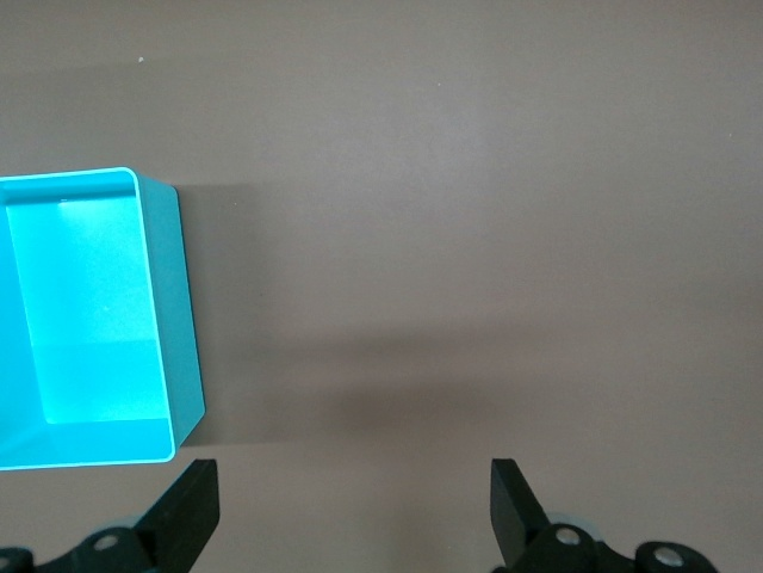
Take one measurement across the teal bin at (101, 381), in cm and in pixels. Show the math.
Real size ≈ 32.7 cm
Opposite edges: (88, 171), (103, 463)
Size in the image = √((103 − 88)² + (463 − 171)²) = 292 px
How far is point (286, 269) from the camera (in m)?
0.57
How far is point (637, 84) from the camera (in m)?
0.53
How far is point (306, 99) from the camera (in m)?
0.54
